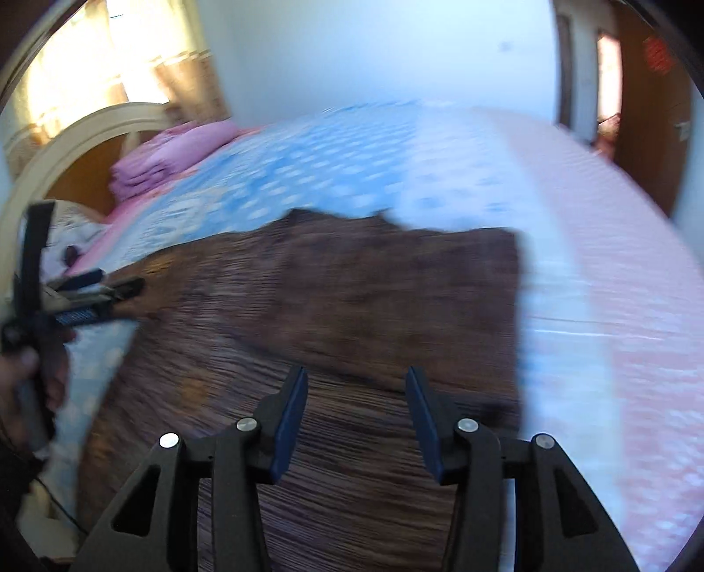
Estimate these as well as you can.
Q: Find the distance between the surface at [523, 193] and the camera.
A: Roughly 0.315 m from the viewpoint.
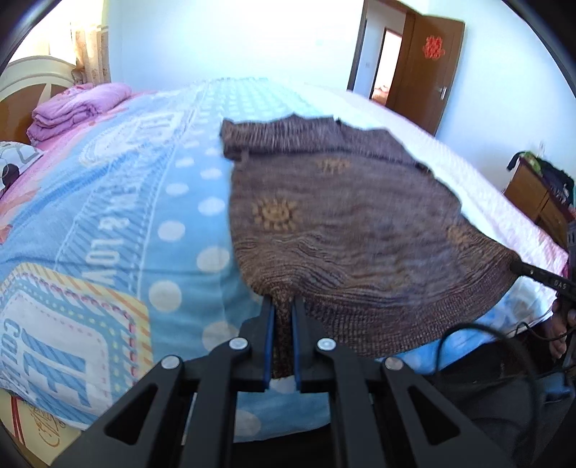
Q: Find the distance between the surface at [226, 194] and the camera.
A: Roughly 0.253 m from the viewpoint.
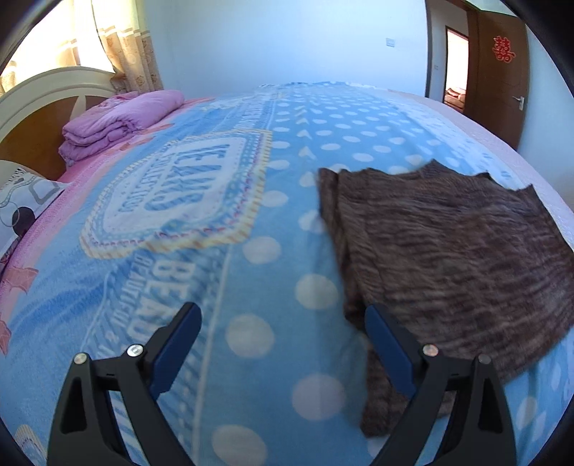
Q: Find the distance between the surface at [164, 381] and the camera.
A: Roughly 0.063 m from the viewpoint.
